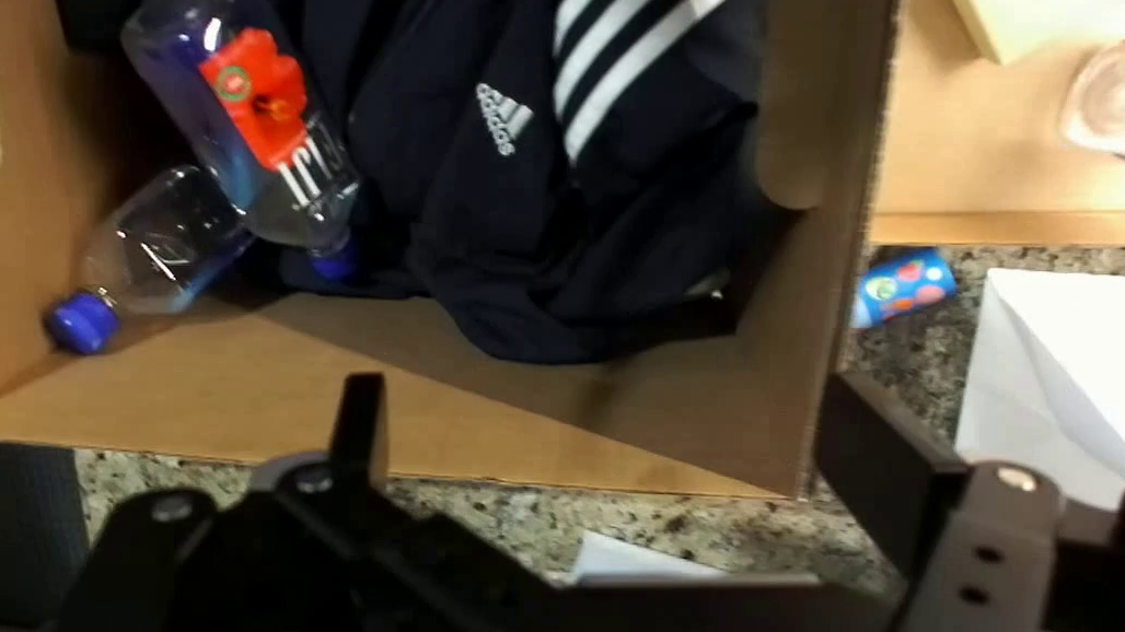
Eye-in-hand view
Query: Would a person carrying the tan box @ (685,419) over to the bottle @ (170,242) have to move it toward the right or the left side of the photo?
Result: left
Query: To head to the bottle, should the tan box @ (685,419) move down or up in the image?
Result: up
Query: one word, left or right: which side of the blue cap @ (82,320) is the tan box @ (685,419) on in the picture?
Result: right
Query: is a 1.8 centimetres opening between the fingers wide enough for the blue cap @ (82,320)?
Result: no
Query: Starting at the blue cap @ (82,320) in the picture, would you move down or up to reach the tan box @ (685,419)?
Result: down
